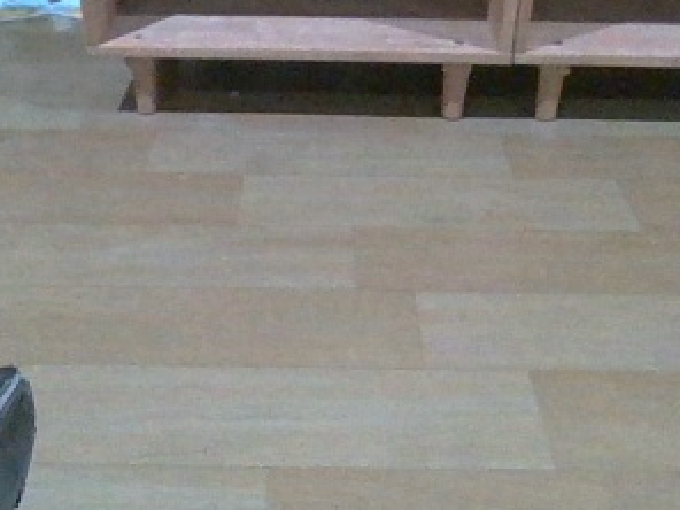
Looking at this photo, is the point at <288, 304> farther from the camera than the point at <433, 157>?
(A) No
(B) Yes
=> A
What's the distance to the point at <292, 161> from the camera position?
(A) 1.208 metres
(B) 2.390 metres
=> A
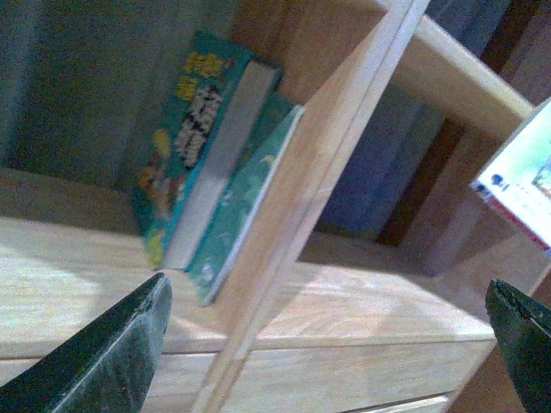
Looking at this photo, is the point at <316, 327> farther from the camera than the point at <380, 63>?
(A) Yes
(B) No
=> A
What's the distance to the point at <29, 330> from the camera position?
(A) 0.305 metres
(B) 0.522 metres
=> A
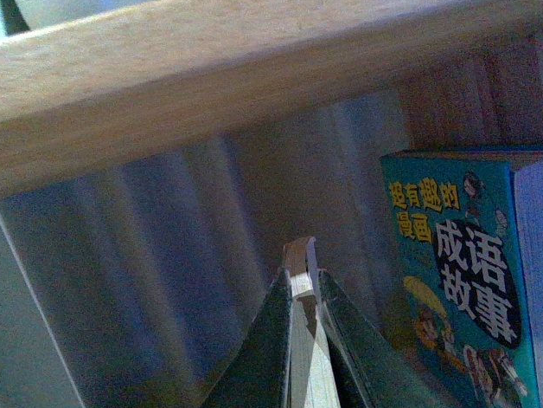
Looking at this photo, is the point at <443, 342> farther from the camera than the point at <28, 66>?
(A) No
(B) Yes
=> B
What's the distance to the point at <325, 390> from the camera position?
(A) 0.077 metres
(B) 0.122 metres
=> A
